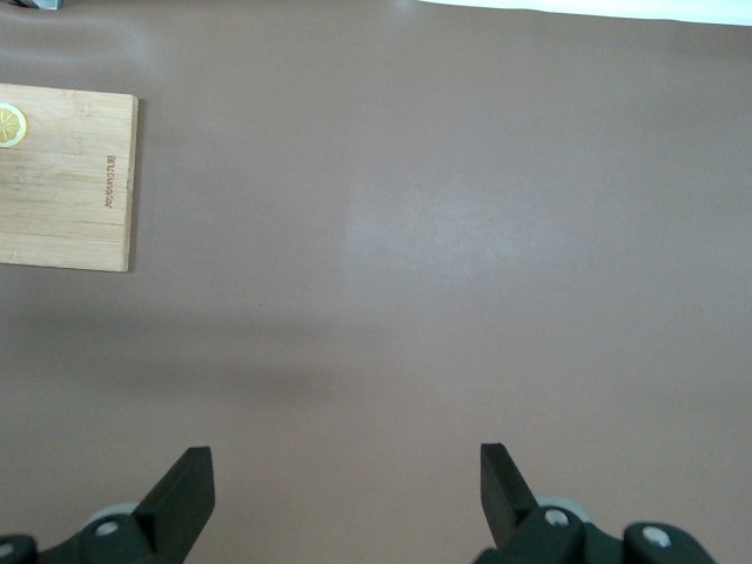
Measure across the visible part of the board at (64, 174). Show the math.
Actual size: about 23.7 cm
Edges: (59, 267), (69, 90)
Size in the image = sqrt((69 - 59)^2 + (267 - 90)^2) = 177 px
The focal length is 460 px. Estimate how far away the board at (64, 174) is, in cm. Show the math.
Depth = focal length * actual size / size in the image = 460 * 23.7 / 177 = 61.6 cm
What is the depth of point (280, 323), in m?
0.630
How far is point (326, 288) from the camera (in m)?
0.629
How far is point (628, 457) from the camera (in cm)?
64.0
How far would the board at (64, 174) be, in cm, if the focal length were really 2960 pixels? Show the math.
Depth = focal length * actual size / size in the image = 2960 * 23.7 / 177 = 396.3 cm
